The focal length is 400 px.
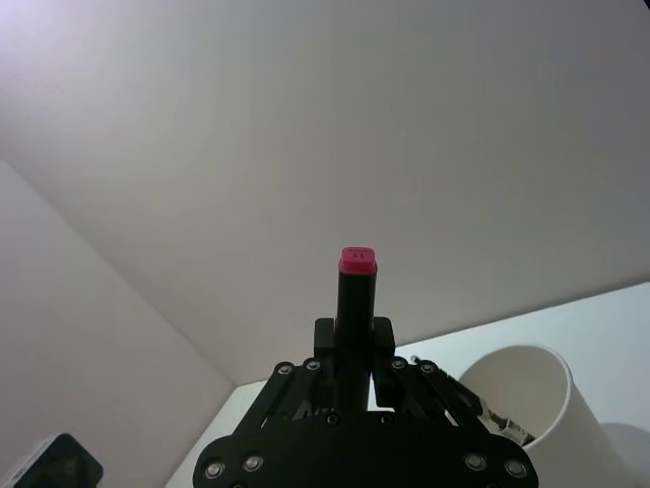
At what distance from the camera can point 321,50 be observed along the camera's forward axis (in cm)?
41.2

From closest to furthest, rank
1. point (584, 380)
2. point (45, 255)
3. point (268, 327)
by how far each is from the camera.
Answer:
point (584, 380) < point (268, 327) < point (45, 255)

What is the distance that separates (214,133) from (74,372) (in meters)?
0.596

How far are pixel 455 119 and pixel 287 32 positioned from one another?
197 millimetres

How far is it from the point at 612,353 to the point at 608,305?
6.9cm

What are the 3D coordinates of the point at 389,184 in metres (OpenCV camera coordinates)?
(0.074, -0.070, 0.472)

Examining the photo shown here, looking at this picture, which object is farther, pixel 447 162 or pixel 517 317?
pixel 517 317

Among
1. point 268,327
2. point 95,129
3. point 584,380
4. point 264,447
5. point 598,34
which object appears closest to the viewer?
point 264,447

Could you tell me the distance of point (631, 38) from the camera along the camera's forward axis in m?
0.303

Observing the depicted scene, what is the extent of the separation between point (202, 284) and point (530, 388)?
639mm

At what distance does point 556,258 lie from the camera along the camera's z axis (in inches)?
17.12

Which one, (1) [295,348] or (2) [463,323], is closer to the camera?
(2) [463,323]

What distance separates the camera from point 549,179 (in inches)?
15.32

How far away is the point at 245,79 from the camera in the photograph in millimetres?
473

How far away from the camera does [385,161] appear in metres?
0.456

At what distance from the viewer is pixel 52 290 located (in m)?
0.818

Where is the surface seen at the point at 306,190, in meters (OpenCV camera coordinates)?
(-0.027, -0.071, 0.532)

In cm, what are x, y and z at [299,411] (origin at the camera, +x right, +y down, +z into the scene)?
(-1.0, 5.7, 13.6)

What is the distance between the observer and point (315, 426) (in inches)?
4.43

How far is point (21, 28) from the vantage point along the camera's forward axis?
590 mm

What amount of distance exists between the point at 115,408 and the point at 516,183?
0.855 meters

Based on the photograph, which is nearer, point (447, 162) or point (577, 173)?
point (577, 173)

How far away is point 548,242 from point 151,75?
1.758ft
